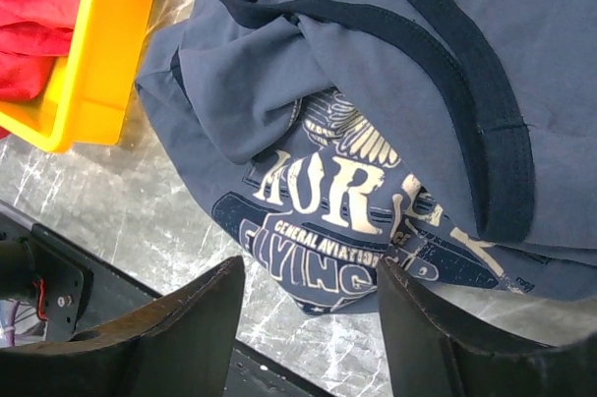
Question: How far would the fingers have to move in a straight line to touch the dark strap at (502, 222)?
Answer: 3.1in.

